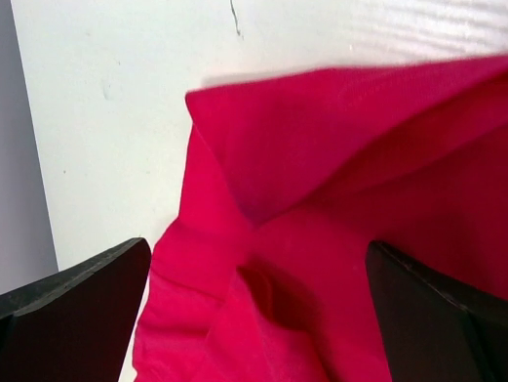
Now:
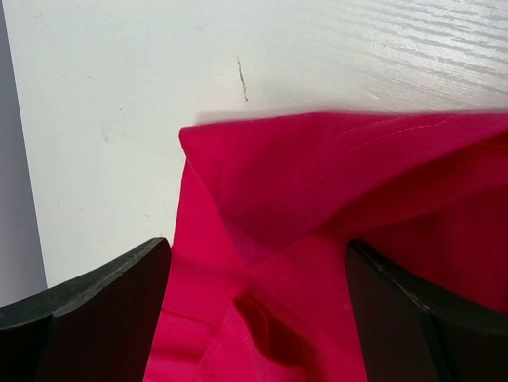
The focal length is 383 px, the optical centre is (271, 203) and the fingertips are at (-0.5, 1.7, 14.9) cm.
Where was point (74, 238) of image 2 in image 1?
[80, 206]
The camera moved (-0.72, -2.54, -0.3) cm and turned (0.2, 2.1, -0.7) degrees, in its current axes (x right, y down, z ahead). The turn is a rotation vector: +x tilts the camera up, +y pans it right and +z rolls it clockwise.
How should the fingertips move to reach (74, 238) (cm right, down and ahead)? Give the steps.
Match in image 1: (80, 206)
Lens distortion: small
Corrected for the turn = (80, 206) rotated by (-0.2, -2.1, 0.7) degrees = (62, 205)
Disparity in y = 205 − 238 = -33 px
Pixels from centre = 205 − 203 = 2 px
Depth = (focal length × move down − pixels from centre × move ahead) ÷ disparity = (383 × (-2.54) − 2 × (-0.3)) ÷ (-33) = (-972.82 − (-0.6)) ÷ (-33) = -972.22 ÷ (-33) = 29.5 cm
Right of the camera = (x − centre x) × depth ÷ focal length = (74 − 271) × 29.5 ÷ 383 = -15.2 cm
Down from the camera = (y − centre y) × depth ÷ focal length = (238 − 203) × 29.5 ÷ 383 = 2.7 cm
Offset = (right, down, depth) − fingertips = (-15.2, 2.7, 29.5) − (-0.5, 1.7, 14.9) = (-14.7, 1.0, 14.6) cm
If I closed now, would that point be between the fingertips? no
